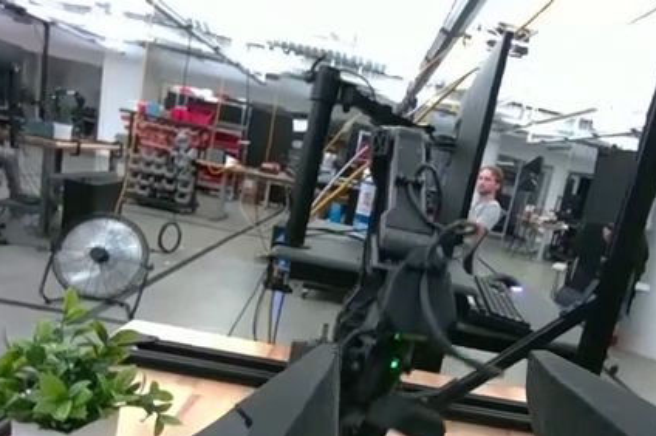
what's the side-to-side gap from the fingers to the plant located at (58, 384)
a. right: 30.3 cm b. left: 30.3 cm
b
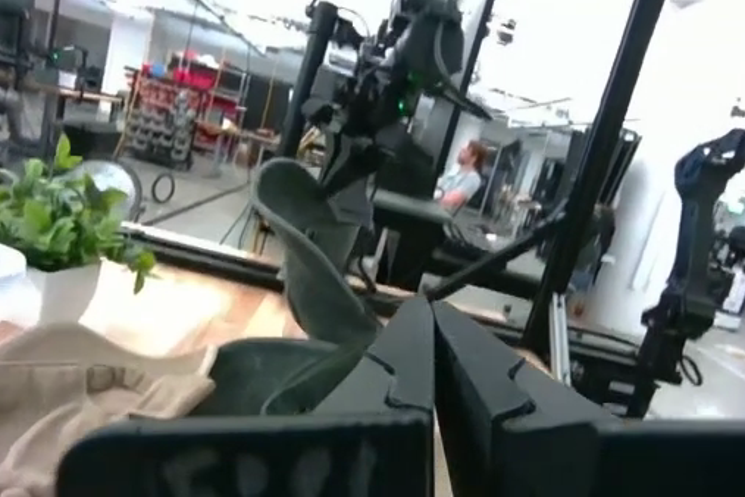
what's the side-to-side gap from the fingers to the plant located at (43, 215)
a. right: 31.7 cm b. left: 31.7 cm
b
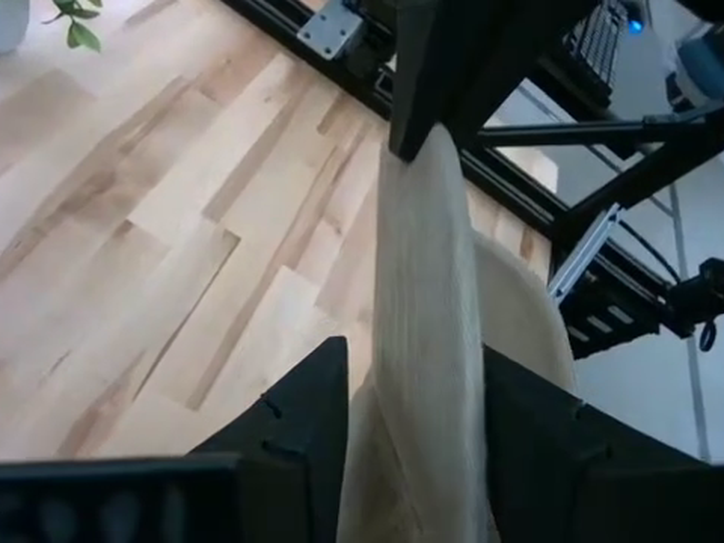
what's the side-to-side gap from the fingers to the plant located at (80, 36)
a. left: 23.7 cm b. right: 23.7 cm
a
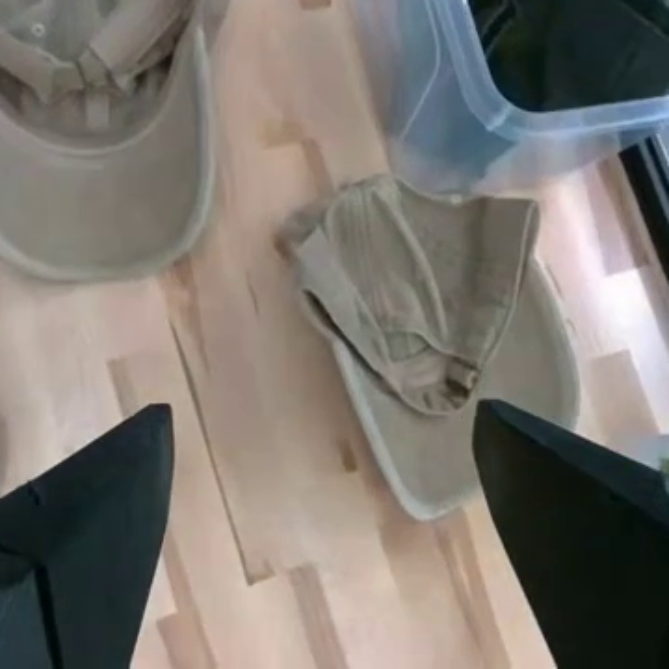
what's the side-to-side gap from the fingers to the tan hat located at (73, 86)
a. left: 14.3 cm b. right: 14.3 cm
a
